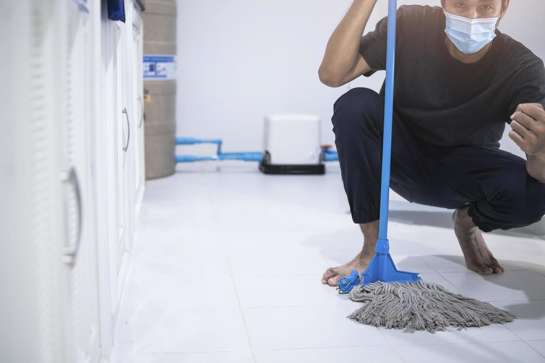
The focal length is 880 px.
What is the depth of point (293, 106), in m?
4.15
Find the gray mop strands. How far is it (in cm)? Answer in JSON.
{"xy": [422, 307], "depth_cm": 201.4}
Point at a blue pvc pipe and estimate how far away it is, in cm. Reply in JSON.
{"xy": [221, 157], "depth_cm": 392.2}
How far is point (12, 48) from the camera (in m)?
1.39
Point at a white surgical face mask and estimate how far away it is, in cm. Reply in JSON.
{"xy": [469, 31], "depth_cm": 207.9}
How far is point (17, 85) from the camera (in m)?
1.40
